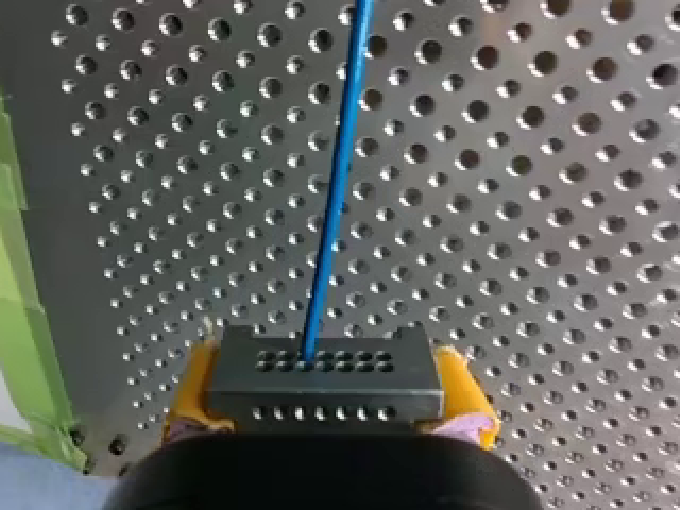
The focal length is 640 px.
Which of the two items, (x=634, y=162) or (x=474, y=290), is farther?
(x=474, y=290)

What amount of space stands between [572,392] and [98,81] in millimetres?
260

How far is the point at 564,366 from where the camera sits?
0.310 meters

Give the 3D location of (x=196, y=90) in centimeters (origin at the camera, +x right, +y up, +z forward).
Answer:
(-5.9, 6.8, 26.4)

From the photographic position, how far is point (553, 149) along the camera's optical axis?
251 millimetres

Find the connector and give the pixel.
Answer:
[324,375]

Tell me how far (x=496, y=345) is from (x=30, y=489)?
0.394 meters

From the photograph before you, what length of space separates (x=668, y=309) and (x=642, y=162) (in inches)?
2.82

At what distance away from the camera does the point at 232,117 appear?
0.877 ft

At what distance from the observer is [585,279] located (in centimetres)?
27.8

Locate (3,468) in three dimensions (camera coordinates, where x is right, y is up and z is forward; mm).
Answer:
(-263, -167, 488)

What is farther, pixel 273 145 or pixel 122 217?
pixel 122 217

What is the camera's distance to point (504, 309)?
0.297m

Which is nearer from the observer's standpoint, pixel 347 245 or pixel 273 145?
pixel 273 145

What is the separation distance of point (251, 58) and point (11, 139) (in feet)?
0.418

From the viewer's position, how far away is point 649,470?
1.108 ft

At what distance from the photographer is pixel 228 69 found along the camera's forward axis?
25.6 cm

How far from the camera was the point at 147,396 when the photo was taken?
1.265ft
